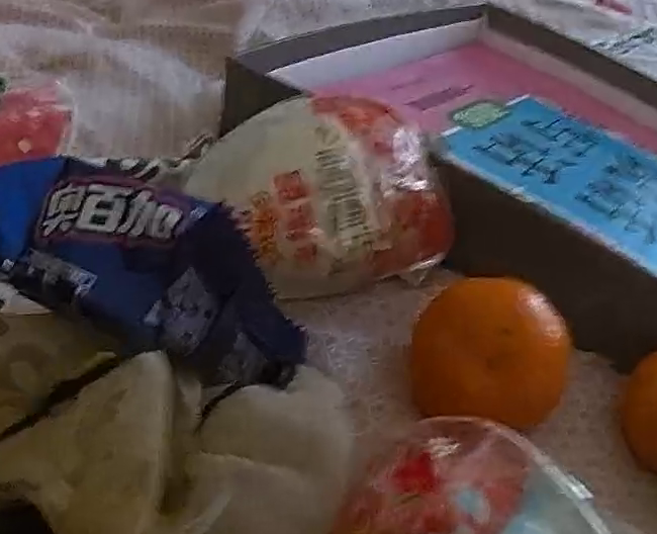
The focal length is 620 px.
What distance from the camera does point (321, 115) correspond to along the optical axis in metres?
0.16

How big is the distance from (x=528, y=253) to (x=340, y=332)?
0.205 ft

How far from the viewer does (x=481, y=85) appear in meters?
0.33

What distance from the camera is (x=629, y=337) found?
168 millimetres

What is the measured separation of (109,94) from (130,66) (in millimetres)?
24

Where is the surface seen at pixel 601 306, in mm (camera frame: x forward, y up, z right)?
(172, -10, 81)

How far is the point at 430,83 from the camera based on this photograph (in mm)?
317

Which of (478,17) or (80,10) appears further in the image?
(478,17)

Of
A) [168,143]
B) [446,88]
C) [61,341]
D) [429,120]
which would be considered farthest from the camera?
[446,88]

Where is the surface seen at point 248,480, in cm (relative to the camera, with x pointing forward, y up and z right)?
(9.6, -3.3, -1.4)

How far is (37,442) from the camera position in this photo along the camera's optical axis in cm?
9.8

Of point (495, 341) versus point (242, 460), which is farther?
point (495, 341)

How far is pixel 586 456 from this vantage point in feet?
0.47

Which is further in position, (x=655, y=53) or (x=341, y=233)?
(x=655, y=53)

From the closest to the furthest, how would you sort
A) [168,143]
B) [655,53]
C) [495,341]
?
[495,341] < [168,143] < [655,53]

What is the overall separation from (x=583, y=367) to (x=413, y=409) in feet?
0.19

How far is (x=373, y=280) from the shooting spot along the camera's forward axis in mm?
173

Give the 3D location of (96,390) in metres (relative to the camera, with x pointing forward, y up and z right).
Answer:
(0.101, -0.019, -0.041)

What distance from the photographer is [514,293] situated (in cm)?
14.5

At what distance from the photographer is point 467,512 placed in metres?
0.08

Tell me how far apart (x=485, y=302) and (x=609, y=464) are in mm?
55

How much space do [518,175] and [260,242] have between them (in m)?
0.14

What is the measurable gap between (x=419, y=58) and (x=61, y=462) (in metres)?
0.30
